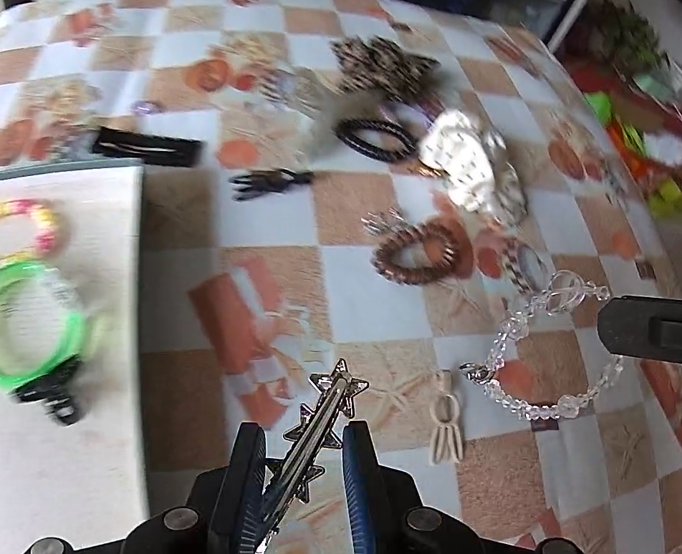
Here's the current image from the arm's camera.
- the spot at pixel (x=6, y=292) vs the spot at pixel (x=135, y=409) closest: The spot at pixel (x=135, y=409).
- distance camera to the spot at pixel (x=164, y=157): 28.7 centimetres.
- the spot at pixel (x=16, y=293) camera depth: 21.2 centimetres.
- the spot at pixel (x=46, y=410) camera depth: 18.9 centimetres.
- the spot at pixel (x=135, y=409) / the spot at pixel (x=6, y=292) distance: 12.5 centimetres.
- far object the spot at pixel (x=472, y=315) vs the spot at pixel (x=125, y=28): The spot at pixel (x=125, y=28).
- Euclidean distance the spot at pixel (x=125, y=28) to the spot at pixel (x=164, y=157): 21.6 centimetres.
